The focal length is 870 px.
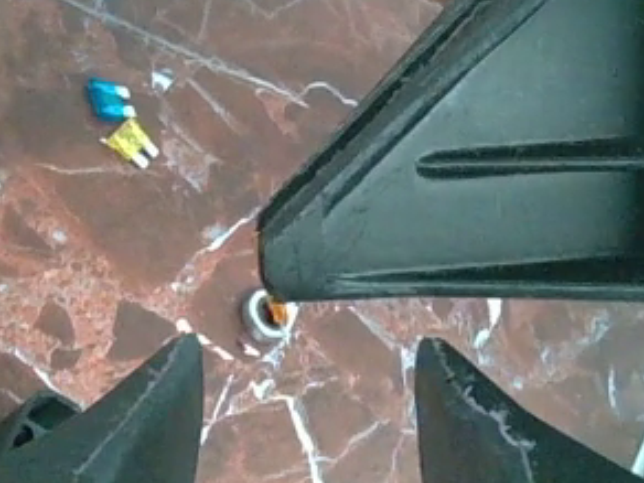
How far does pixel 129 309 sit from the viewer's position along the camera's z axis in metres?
0.32

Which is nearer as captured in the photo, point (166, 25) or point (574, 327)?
point (166, 25)

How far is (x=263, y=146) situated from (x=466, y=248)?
0.886 ft

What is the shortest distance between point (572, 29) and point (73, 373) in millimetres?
211

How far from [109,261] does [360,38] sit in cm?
25.3

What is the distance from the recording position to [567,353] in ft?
1.66

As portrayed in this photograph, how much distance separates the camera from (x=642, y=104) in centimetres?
14.7

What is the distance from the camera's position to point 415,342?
419mm

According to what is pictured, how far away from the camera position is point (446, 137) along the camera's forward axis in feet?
0.48

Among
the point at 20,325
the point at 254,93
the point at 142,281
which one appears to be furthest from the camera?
the point at 254,93

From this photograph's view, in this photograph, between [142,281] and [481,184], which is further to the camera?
[142,281]

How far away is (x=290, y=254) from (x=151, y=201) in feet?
0.70

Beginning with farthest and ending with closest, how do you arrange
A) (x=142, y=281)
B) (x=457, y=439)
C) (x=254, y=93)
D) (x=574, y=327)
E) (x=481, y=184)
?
(x=574, y=327) > (x=254, y=93) > (x=142, y=281) > (x=481, y=184) > (x=457, y=439)

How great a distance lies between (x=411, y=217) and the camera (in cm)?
14.9

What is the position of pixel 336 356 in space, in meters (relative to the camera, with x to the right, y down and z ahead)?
(0.006, 0.050, 0.379)

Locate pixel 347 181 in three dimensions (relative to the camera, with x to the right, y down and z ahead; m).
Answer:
(0.004, -0.010, 0.146)

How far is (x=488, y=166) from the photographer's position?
0.478 ft

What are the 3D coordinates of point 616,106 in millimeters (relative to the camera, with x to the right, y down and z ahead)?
(50, -23, 147)

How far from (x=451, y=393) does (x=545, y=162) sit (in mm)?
48

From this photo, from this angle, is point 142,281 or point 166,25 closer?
point 142,281

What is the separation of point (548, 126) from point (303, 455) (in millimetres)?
226

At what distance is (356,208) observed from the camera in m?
0.15

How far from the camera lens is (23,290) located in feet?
0.96
